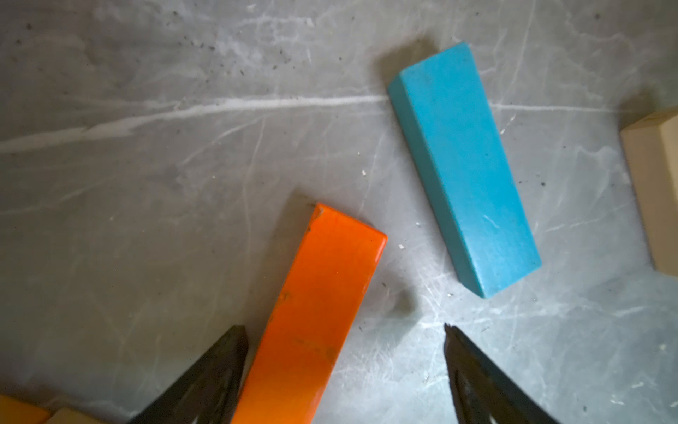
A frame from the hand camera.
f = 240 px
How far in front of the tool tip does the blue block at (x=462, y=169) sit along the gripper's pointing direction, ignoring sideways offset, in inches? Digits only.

1.0

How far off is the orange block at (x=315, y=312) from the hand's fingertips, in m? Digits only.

0.019

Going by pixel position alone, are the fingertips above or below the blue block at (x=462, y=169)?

below

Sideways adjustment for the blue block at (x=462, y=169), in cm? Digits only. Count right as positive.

+4.7

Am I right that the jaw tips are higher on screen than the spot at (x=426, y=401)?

yes

